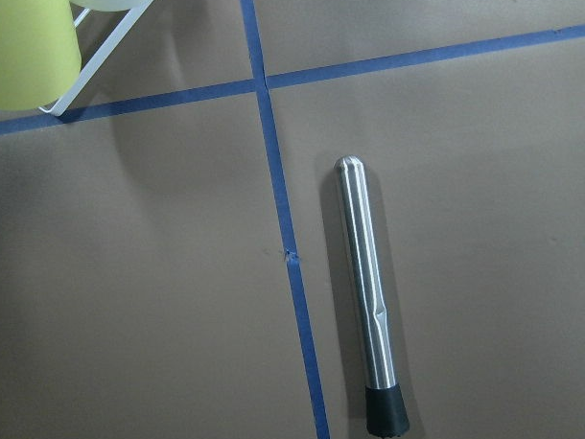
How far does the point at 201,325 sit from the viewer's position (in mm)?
344

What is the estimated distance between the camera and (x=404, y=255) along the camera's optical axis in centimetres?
34.9

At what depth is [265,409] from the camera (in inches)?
13.70

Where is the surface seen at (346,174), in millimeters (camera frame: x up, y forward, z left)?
(33, 334, -41)

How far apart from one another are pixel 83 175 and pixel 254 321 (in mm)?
171

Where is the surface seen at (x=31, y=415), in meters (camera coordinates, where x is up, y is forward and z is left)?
(-0.150, 0.341, 0.200)

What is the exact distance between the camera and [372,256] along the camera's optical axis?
1.100 feet

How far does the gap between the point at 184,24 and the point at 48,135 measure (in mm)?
133

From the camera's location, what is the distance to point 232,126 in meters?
0.342

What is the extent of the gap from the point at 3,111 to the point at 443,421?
0.415 meters

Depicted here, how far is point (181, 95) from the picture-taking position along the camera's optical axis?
13.37 inches

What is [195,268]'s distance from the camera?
34.3cm

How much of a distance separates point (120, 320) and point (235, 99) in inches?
7.52

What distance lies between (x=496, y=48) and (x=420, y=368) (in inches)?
10.17

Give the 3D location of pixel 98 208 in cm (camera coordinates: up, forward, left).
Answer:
(0.8, 33.9, 14.7)

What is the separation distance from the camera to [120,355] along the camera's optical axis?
1.124ft

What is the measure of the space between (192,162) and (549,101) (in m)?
0.283

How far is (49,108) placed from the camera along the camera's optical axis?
0.329 m
